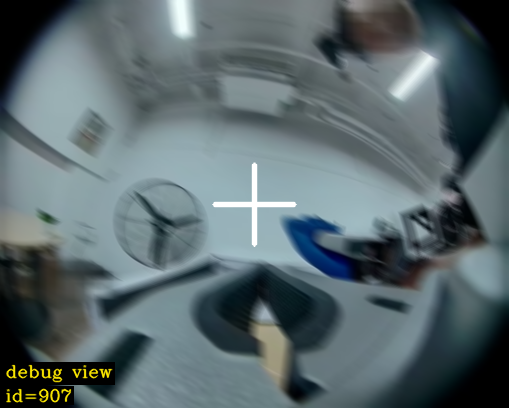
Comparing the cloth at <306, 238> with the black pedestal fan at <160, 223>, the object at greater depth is the black pedestal fan.
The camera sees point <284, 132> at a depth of one hundred seventy-seven centimetres.
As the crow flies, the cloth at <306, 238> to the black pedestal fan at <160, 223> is one hundred seventeen centimetres.
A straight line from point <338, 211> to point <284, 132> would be one hundred forty-nine centimetres long.
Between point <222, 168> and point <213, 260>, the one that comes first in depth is point <213, 260>.
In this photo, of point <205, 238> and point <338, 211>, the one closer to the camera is point <205, 238>.
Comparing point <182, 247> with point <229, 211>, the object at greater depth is point <229, 211>.
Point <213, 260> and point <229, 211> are one hundred four centimetres apart.
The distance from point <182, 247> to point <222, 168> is one hundred four centimetres.
